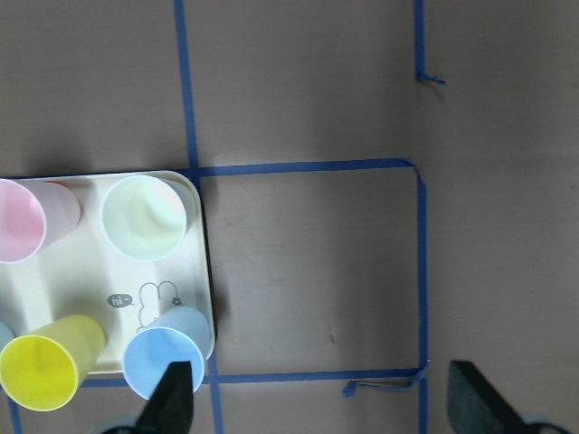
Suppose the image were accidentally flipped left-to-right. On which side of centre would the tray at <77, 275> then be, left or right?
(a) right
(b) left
(a) right
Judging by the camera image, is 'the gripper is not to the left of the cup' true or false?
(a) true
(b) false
(a) true
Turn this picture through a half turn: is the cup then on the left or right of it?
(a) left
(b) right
(b) right
